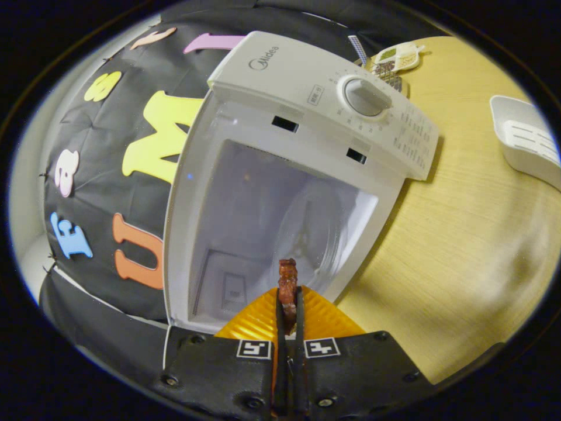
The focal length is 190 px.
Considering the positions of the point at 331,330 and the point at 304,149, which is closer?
the point at 331,330

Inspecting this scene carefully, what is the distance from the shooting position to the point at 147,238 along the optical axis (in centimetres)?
50.8

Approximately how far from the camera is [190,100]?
45.0cm

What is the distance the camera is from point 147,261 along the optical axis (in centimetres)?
54.0

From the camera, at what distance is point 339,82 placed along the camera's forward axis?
0.10 meters

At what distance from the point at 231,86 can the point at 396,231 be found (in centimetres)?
23.7

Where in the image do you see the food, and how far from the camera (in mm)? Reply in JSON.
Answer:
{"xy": [287, 281], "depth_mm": 128}

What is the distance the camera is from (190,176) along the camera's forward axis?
14.3 centimetres

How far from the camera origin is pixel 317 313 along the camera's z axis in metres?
0.10

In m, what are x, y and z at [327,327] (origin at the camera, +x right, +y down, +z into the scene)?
(0.026, 0.072, 0.081)

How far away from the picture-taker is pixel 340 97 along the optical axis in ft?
0.36

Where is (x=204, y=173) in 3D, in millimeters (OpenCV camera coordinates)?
(-63, -35, 144)

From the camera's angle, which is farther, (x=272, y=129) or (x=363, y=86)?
(x=272, y=129)

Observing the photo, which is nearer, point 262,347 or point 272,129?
point 262,347

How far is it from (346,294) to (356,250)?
0.09 meters

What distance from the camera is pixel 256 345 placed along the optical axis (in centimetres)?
6.1

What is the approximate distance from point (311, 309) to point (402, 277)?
12.9 cm

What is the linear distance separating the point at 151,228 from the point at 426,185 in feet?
2.20
